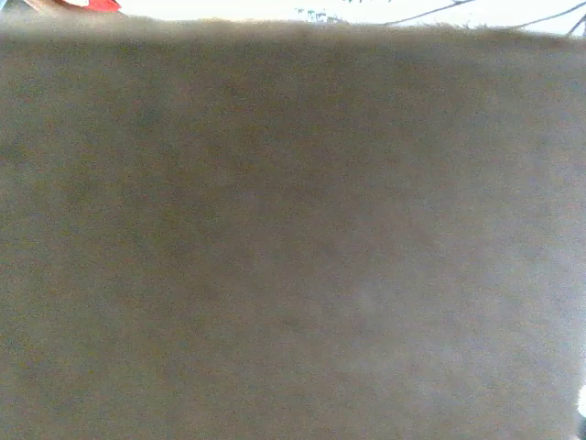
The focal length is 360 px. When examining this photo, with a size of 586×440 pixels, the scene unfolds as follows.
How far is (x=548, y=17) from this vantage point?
0.184 ft
